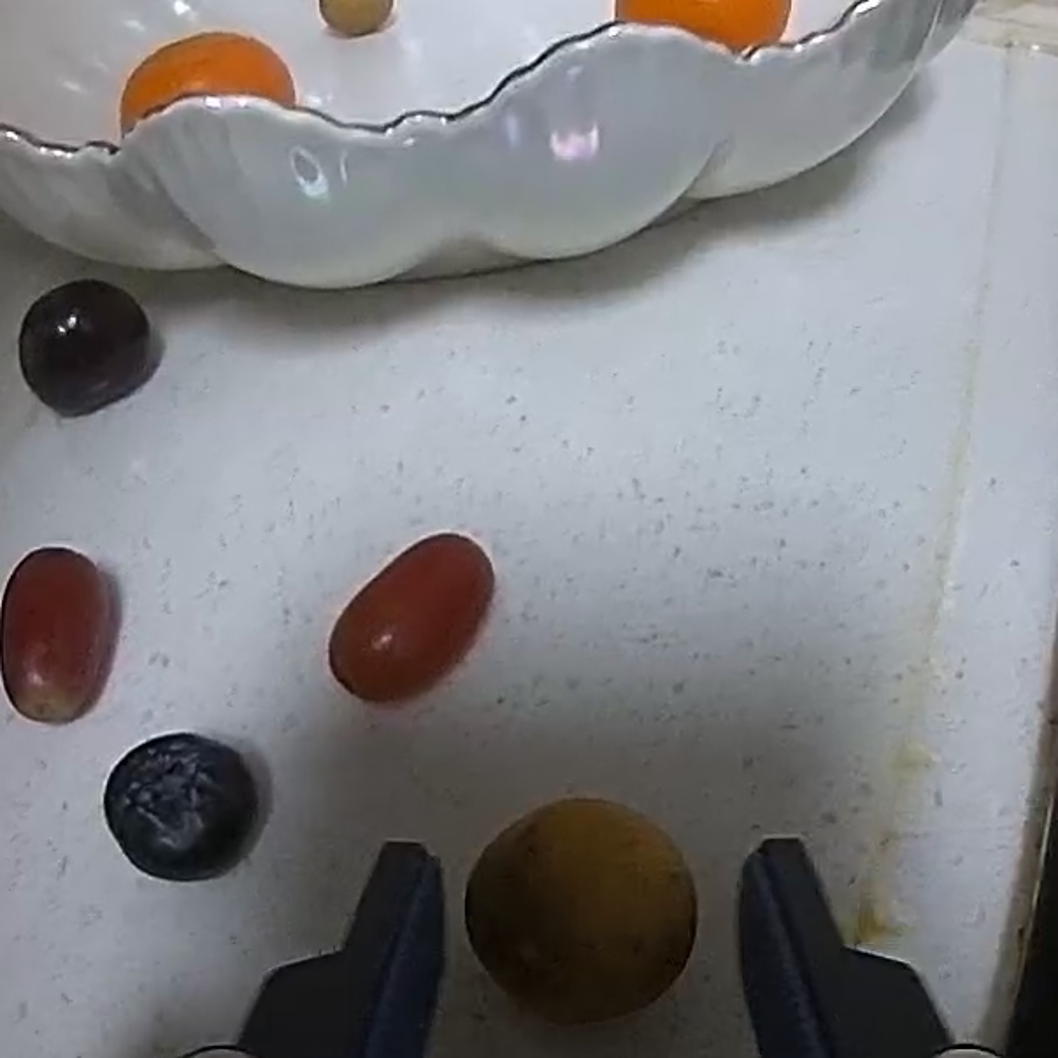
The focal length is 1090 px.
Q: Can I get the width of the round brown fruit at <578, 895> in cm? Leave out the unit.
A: 2.5
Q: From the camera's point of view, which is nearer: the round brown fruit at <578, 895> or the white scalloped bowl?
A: round brown fruit
